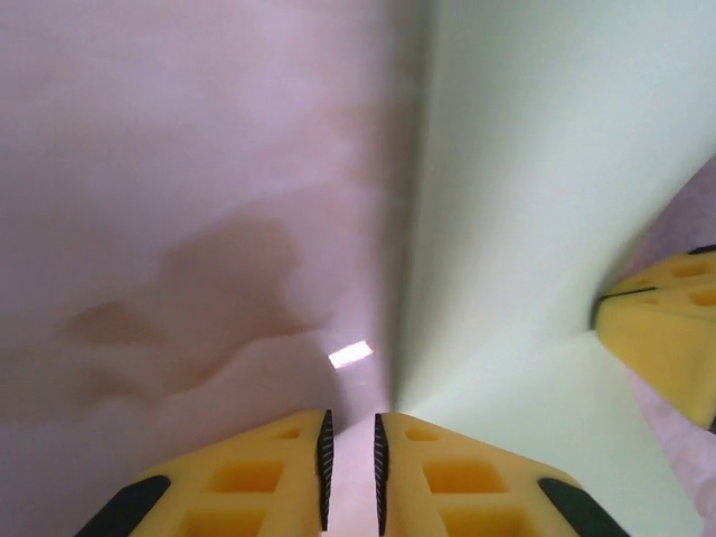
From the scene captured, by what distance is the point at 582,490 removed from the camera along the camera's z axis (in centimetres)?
6.1

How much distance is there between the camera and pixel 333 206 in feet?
0.287

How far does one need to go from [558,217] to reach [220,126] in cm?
9.2

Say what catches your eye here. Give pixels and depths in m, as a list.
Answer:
- paper (538,168): 0.109 m

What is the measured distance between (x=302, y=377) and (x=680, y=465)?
0.761 ft

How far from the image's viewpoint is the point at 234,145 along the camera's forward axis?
0.075 m

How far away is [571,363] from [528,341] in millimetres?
28

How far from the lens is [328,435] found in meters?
0.089

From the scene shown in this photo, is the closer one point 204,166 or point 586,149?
point 204,166

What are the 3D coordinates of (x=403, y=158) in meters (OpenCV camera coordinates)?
(0.011, -0.024, 0.094)

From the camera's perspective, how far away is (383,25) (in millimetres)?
86

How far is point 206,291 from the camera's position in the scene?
0.253ft

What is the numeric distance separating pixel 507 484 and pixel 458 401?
5.4cm

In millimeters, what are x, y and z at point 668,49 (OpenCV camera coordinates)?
(91, -64, 125)

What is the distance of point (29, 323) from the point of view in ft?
0.210

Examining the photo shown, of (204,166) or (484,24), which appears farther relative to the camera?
(484,24)

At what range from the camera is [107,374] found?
0.232 feet
